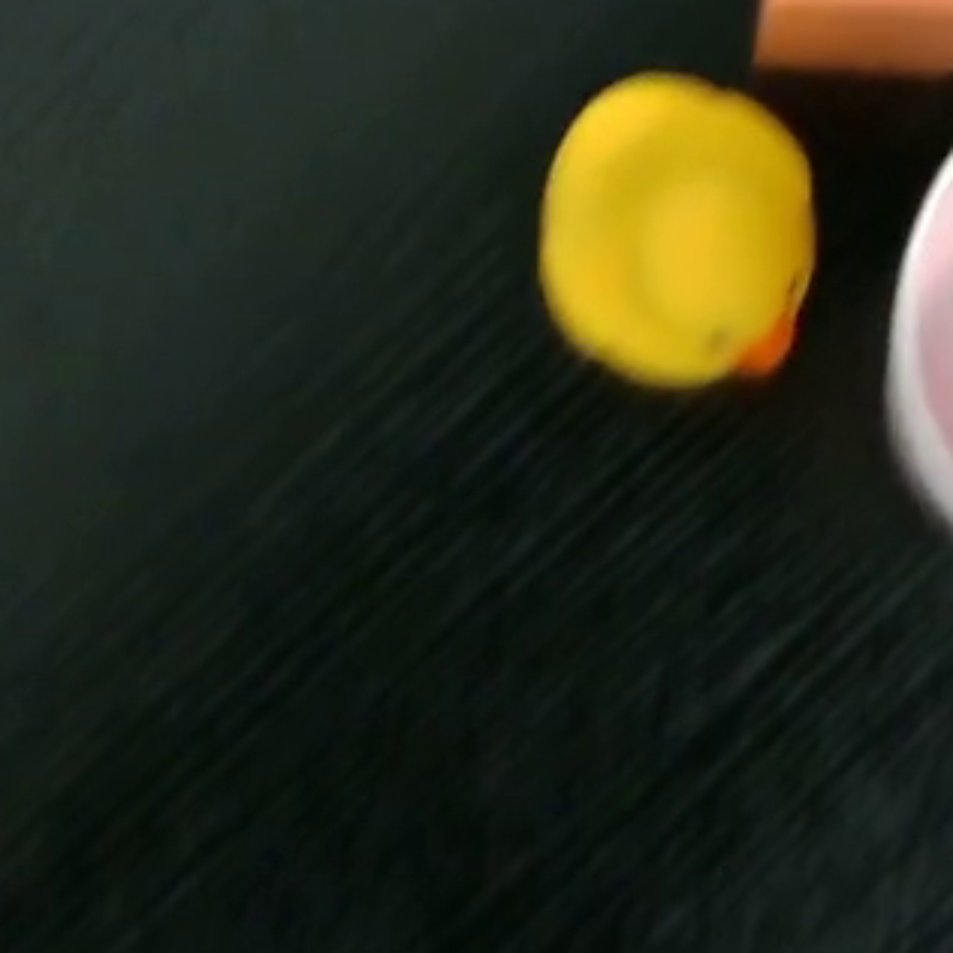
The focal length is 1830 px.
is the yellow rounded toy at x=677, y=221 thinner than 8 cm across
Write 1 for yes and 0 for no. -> 1
